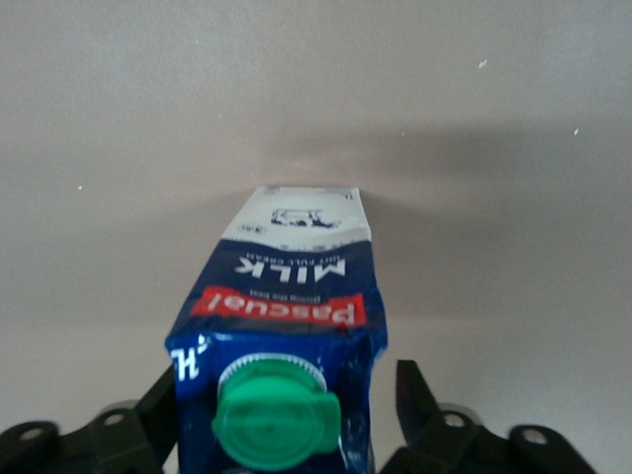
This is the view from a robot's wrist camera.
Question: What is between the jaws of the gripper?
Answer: A carton of milk

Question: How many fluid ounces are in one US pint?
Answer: 16 fluid ounces

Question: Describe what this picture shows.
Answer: A blue and white Pascual milk carton with a green cap sits between two black gripper fingers, against a plain greyish surface with a few small white specks.

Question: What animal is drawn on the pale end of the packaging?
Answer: A cow

Question: Along the viewing direction, how far away is the milk at 287,297?
Answer: around 13.3 centimetres

